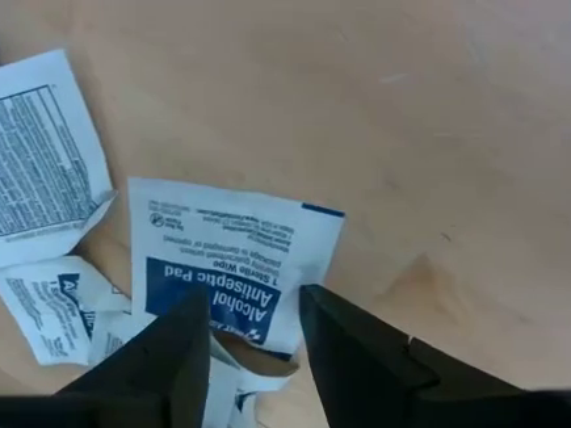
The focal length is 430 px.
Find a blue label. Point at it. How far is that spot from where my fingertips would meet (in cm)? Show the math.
Where the fingertips would meet: at (268, 307), depth ~ 10.9 cm
Blue label: at (243, 299), depth ~ 10.3 cm
Forward = object depth - fingertip depth = 10.3 - 10.9 = -0.6 cm
Right of the fingertips ~ -0.7 cm
Down from the fingertips ~ -0.3 cm
Straight-line distance = sqrt(forward**2 + right**2 + down**2) = sqrt((-0.6)**2 + (-0.7)**2 + (-0.3)**2) = 1.0 cm
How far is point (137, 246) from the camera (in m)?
0.105
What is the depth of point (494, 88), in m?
0.068
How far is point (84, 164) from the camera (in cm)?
9.5
